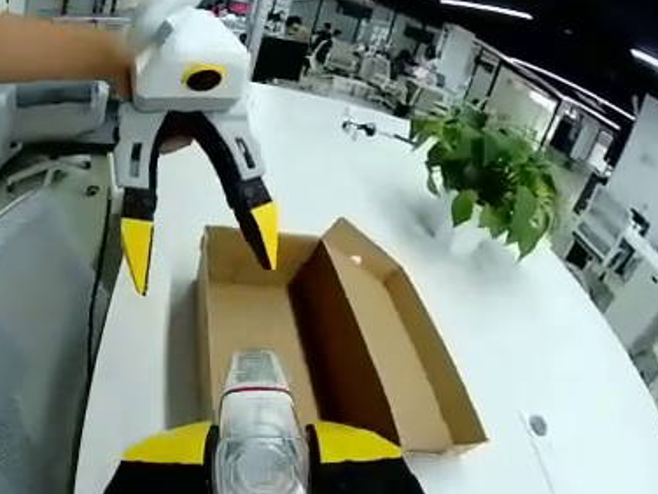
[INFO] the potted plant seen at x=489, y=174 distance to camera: 65.6 centimeters
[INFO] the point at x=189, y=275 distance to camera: 47.3 centimeters
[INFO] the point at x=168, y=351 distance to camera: 36.8 centimeters
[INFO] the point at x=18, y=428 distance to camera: 20.9 centimeters
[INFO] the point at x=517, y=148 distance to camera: 62.3 centimeters
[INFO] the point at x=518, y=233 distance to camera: 66.9 centimeters
